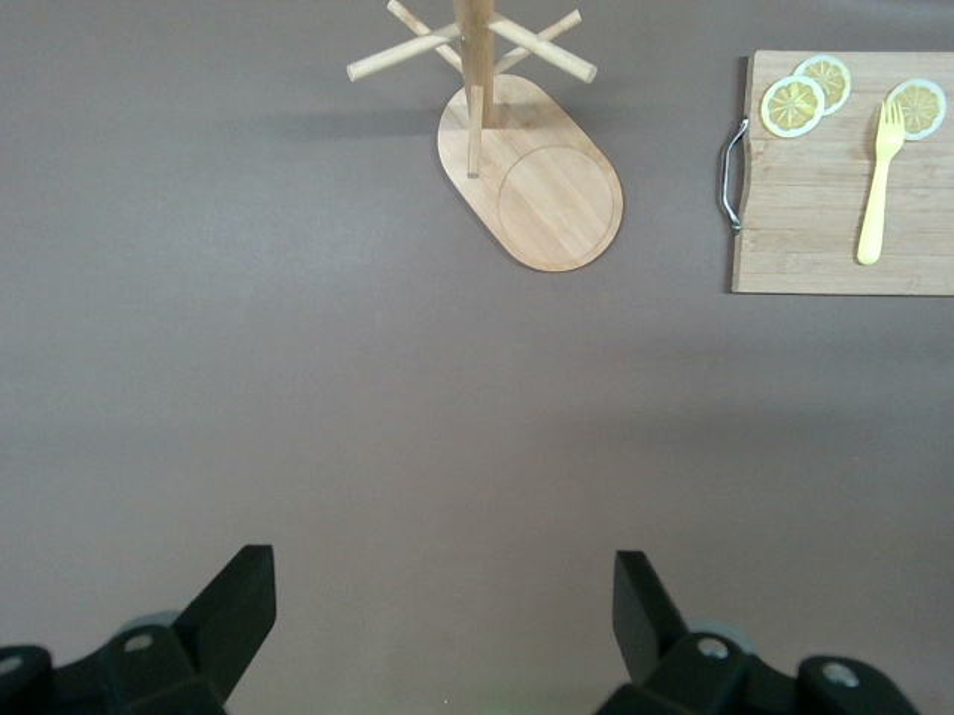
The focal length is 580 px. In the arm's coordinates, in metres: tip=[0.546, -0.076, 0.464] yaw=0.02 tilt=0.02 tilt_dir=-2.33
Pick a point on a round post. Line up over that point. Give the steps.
Round post: pixel (474, 75)
Going straight down, the gripper lands at: (478, 377)
Offset right in the image ~ 0.005 m
Offset up in the image ~ 0.254 m
Image right, in the arm's axes = (cos(yaw), sin(yaw)) = (cos(0.02), sin(0.02)) = (1.000, 0.020)
Image up, in the arm's axes = (-sin(yaw), cos(yaw)) = (-0.020, 1.000)
Move = offset right * image right + offset up * image up = 0.005 * (1.000, 0.020) + 0.254 * (-0.020, 1.000) = (0.000, 0.254) m
Target = tip + move = (0.546, -0.076) + (0.000, 0.254) = (0.546, 0.178) m
Length of the move = sqrt(0.000**2 + 0.254**2) = 0.254 m
Lined up before moving (within 0.02 m)? 0.254 >= 0.02, so no
